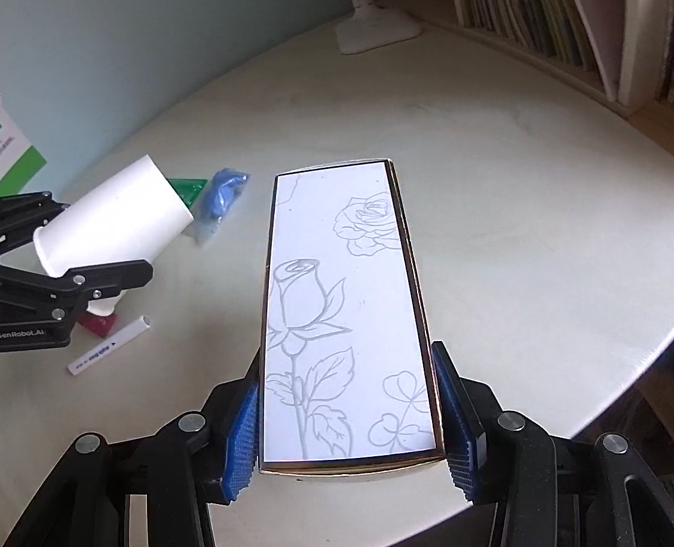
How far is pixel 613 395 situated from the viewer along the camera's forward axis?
14.6cm

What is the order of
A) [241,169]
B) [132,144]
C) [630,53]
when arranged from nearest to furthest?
[630,53] → [241,169] → [132,144]

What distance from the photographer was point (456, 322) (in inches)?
7.95

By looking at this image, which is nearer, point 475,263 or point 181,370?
point 475,263

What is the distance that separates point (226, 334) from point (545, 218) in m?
0.235

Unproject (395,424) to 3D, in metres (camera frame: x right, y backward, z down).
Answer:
(0.014, -0.084, 0.037)

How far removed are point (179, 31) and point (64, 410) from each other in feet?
1.913

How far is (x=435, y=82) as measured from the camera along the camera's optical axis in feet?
1.107

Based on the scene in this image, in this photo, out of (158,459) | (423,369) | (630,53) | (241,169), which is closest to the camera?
(158,459)

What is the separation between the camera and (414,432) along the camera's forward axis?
0.267ft

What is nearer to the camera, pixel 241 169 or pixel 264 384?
pixel 264 384

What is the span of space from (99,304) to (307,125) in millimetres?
274

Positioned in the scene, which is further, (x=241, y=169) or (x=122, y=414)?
(x=241, y=169)

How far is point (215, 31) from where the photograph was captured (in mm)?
506

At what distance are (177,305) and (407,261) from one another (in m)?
0.235

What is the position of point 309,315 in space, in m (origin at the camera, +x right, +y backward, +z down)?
(-0.008, -0.104, 0.012)

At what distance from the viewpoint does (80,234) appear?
0.166 metres

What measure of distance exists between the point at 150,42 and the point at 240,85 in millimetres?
199

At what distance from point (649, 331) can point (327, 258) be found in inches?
7.53

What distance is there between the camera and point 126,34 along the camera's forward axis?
0.442 m

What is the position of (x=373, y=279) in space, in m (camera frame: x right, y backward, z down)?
(0.011, -0.106, 0.002)

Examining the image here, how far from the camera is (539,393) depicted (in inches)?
6.47

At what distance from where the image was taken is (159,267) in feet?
1.042
